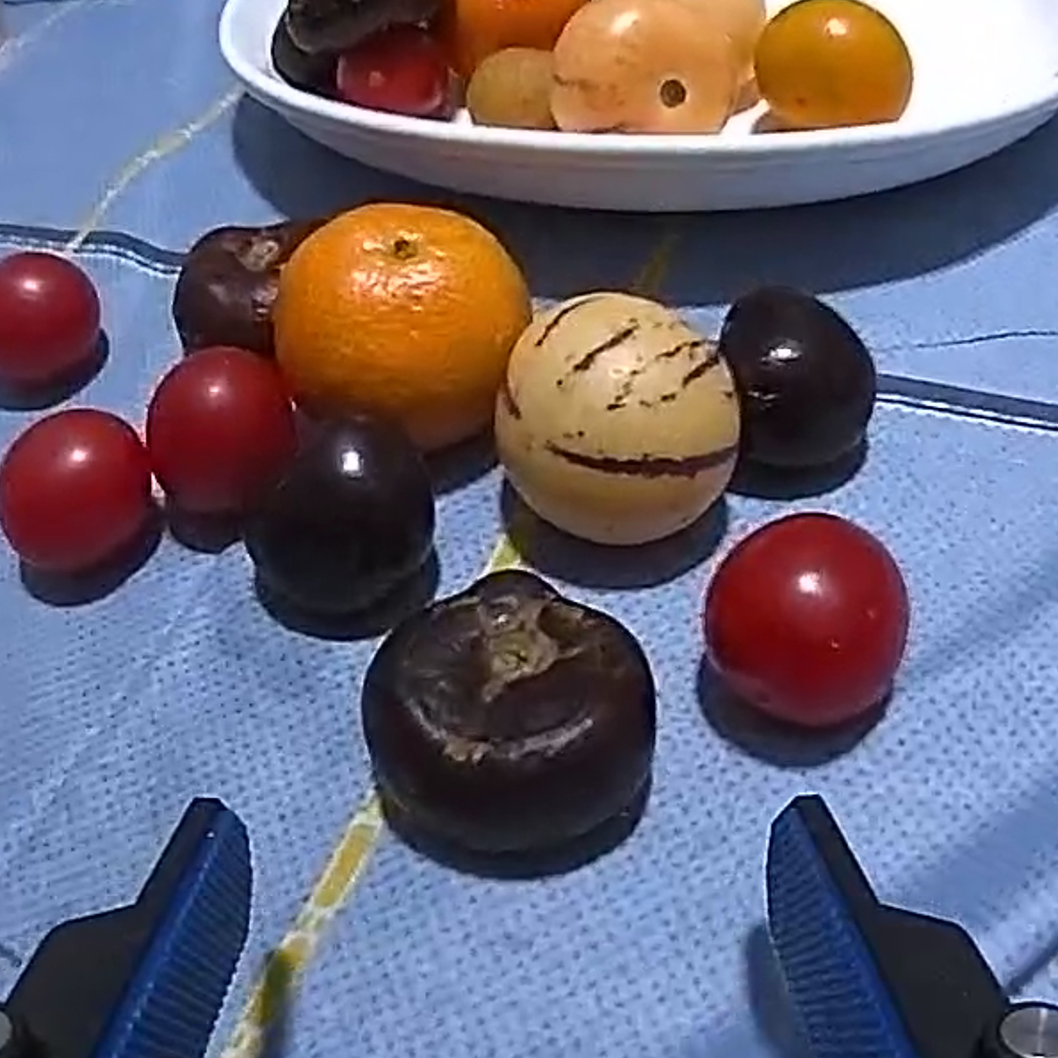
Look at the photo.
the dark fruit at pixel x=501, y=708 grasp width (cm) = 3.9
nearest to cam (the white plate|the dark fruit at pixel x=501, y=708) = dark fruit
